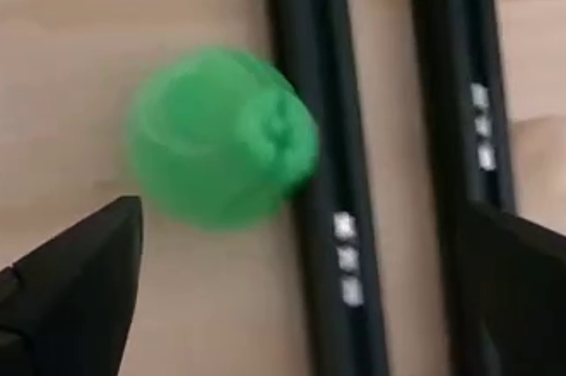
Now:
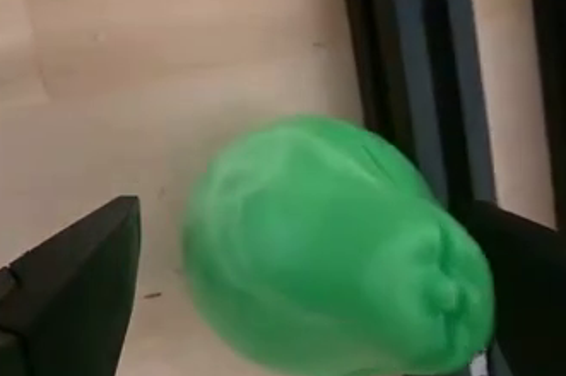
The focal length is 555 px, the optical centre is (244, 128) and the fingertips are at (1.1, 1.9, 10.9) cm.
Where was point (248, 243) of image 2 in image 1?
[166, 110]
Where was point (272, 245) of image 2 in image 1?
[182, 110]
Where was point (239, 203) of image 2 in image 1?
[165, 88]
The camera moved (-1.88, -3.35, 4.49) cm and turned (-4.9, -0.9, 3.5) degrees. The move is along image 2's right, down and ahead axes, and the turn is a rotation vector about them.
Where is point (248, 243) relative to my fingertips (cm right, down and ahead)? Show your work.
Same point in image 1: (166, 110)
Lens distortion: small
Corrected for the turn = (166, 110) rotated by (4.9, 0.9, -3.5) degrees = (172, 67)
Shift in y = 67 - 243 = -176 px
Pixels from centre = 67 - 128 = -61 px
Depth = (focal length × move down - pixels from centre × move ahead) / shift = (555 × (-3.35) - (-61) × 4.49) / (-176) = (-1859.25 - (-273.89)) / (-176) = -1585.36 / (-176) = 9.0 cm
Right of the camera = (x - centre x) × depth / focal length = (248 - 244) × 9.0 / 555 = 0.1 cm
Down from the camera = (y - centre y) × depth / focal length = (243 - 128) × 9.0 / 555 = 1.9 cm
From the fingertips = (right, down, depth) - fingertips = (0.1, 1.9, 9.0) - (1.1, 1.9, 10.9) = (-1.0, 0.0, -1.9) cm
Between the fingers? yes
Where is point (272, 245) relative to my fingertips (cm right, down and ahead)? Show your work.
Same point in image 1: (182, 110)
Lens distortion: small
Corrected for the turn = (182, 110) rotated by (4.9, 0.9, -3.5) degrees = (188, 66)
Shift in y = 66 - 245 = -179 px
Pixels from centre = 66 - 128 = -62 px
Depth = (focal length × move down - pixels from centre × move ahead) / shift = (555 × (-3.35) - (-62) × 4.49) / (-179) = (-1859.25 - (-278.38)) / (-179) = -1580.87 / (-179) = 8.8 cm
Right of the camera = (x - centre x) × depth / focal length = (272 - 244) × 8.8 / 555 = 0.4 cm
Down from the camera = (y - centre y) × depth / focal length = (245 - 128) × 8.8 / 555 = 1.9 cm
From the fingertips = (right, down, depth) - fingertips = (0.4, 1.9, 8.8) - (1.1, 1.9, 10.9) = (-0.7, 0.0, -2.1) cm
Between the fingers? yes
